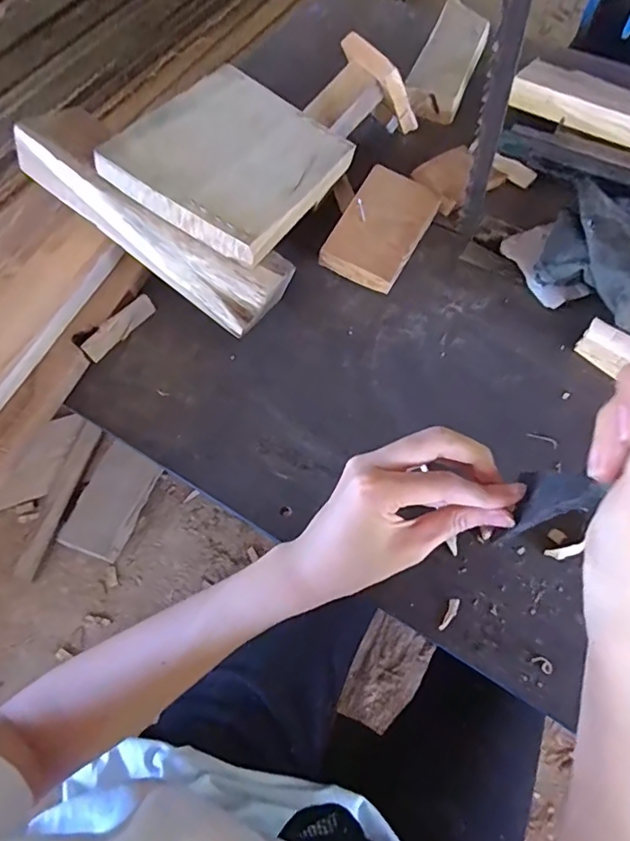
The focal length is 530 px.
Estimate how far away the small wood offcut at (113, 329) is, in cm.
43.9
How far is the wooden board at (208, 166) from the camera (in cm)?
44.8
